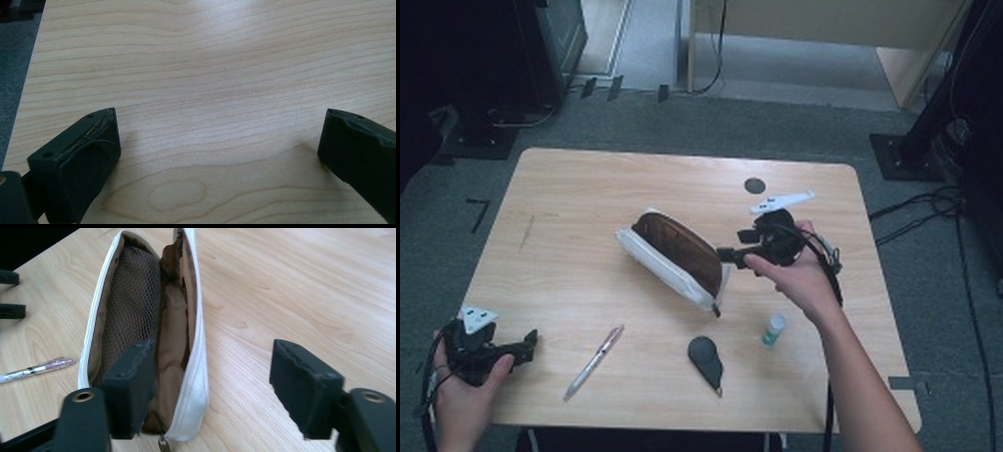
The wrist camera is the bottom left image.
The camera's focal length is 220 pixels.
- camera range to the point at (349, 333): 9 inches
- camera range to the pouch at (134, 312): 8 inches
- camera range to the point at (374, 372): 8 inches
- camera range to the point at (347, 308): 10 inches
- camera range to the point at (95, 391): 3 inches
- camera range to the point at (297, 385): 3 inches
